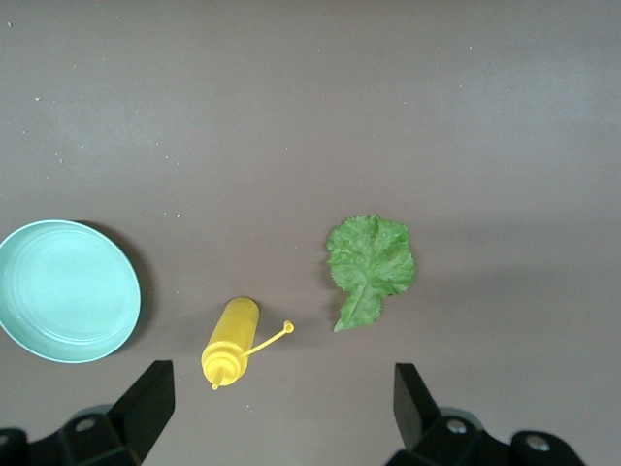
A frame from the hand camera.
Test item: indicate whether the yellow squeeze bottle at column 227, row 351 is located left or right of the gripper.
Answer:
Left.
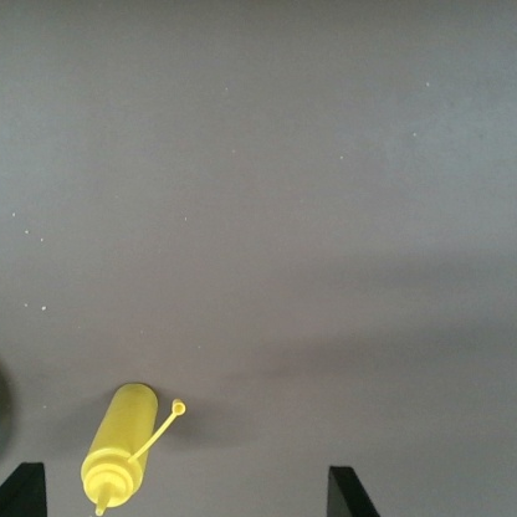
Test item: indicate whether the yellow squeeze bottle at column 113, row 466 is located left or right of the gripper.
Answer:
Left.
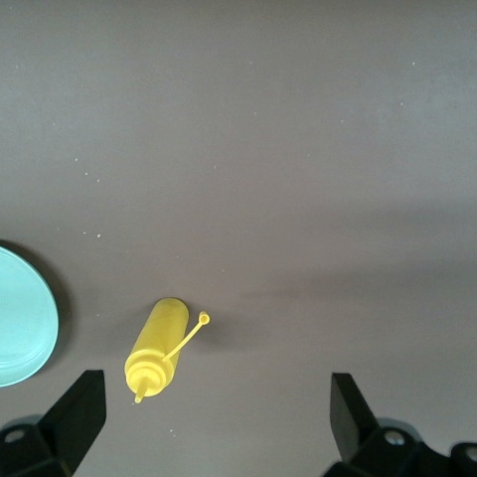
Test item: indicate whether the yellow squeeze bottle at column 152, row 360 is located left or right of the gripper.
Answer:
Left.
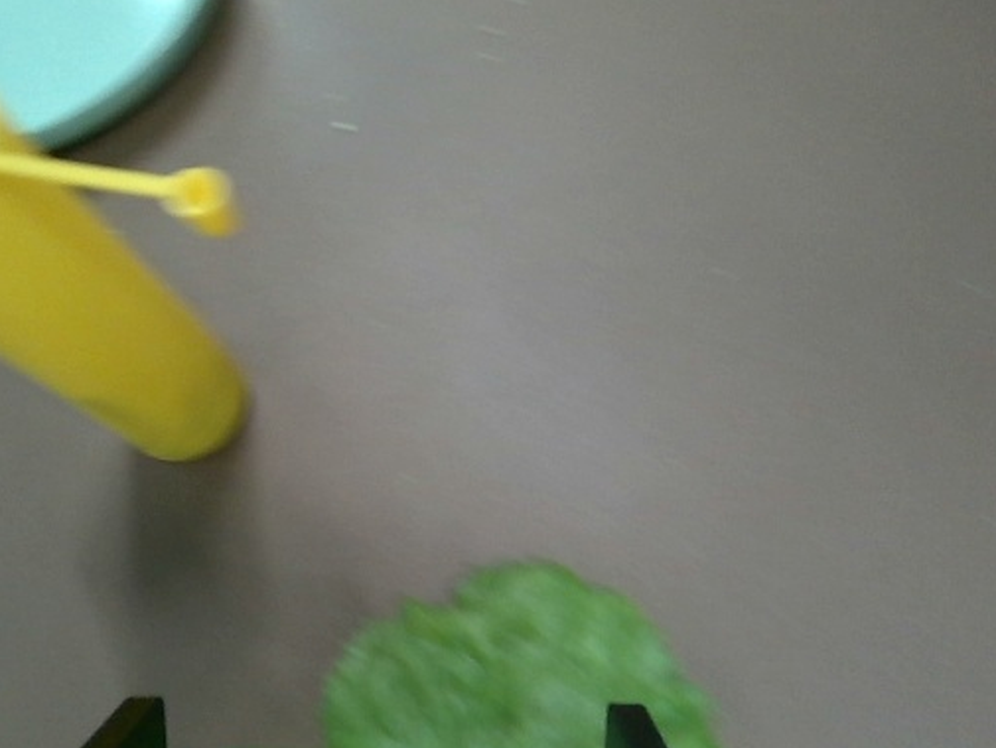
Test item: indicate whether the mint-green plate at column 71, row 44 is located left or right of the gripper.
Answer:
Left.
